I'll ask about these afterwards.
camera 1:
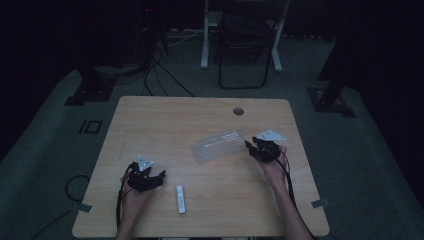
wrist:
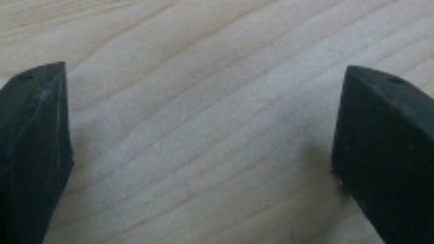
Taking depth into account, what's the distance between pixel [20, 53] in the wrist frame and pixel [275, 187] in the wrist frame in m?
0.072 m

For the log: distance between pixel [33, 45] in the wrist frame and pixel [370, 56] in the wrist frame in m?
0.089 m

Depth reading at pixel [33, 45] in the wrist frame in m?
0.115 m

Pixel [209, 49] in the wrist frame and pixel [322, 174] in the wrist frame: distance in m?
0.041 m

